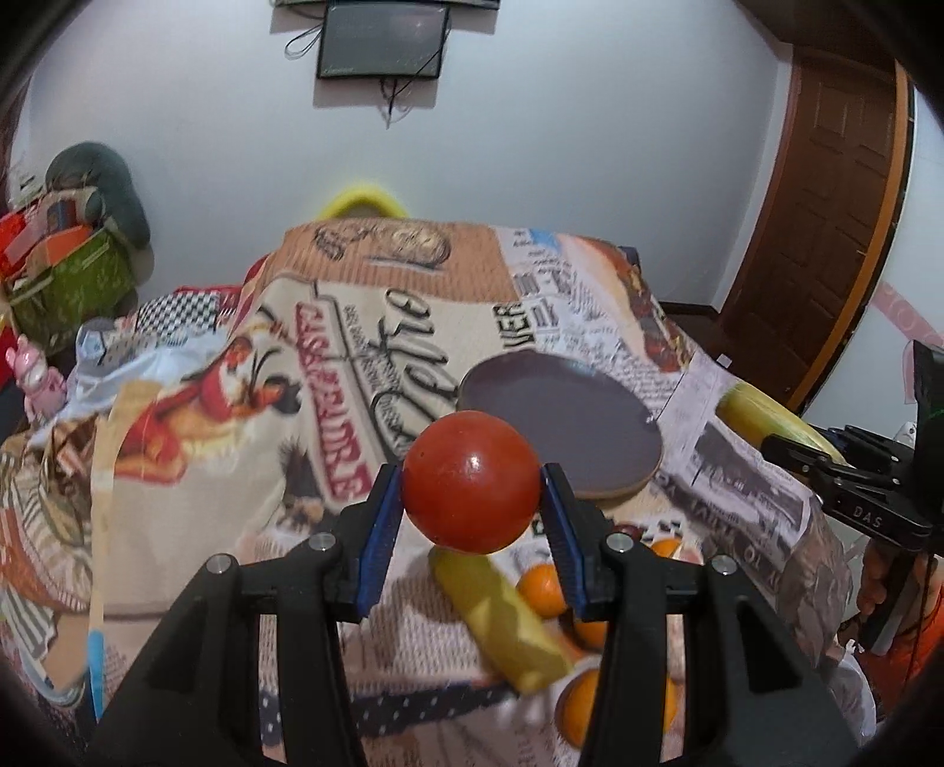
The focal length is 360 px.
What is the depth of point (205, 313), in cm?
59.6
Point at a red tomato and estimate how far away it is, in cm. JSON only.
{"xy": [470, 469], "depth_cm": 10.2}
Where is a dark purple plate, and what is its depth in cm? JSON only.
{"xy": [582, 422], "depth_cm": 33.9}
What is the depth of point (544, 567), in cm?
20.0
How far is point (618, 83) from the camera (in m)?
1.006
